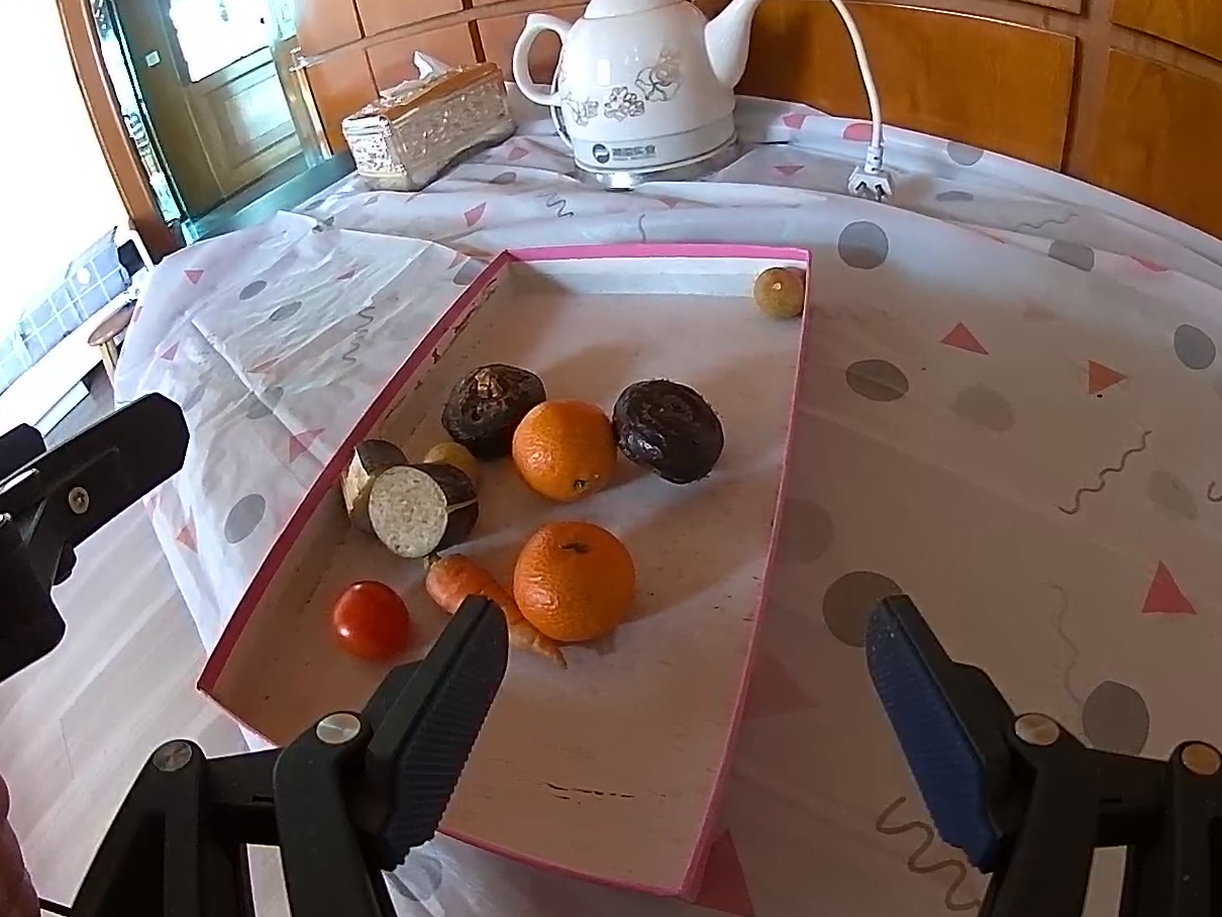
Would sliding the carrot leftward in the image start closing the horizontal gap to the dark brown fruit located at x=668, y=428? no
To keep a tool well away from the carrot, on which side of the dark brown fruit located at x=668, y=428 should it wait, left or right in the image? right
